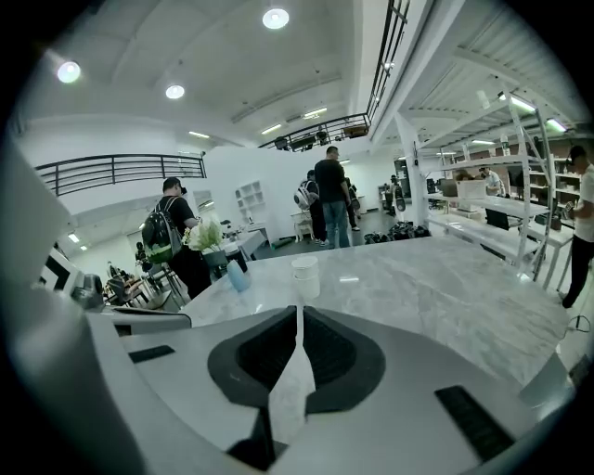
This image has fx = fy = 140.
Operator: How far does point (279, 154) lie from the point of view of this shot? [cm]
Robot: About 344.2 cm from the camera.
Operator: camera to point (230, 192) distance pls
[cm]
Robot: It's about 390.0 cm away.
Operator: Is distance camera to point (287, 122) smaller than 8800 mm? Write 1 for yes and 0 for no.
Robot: 1
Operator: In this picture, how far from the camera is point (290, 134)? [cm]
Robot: 441.0 cm.
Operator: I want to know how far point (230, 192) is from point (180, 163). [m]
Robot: roughly 1.957 m
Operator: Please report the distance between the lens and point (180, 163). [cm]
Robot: The depth is 325.3 cm.
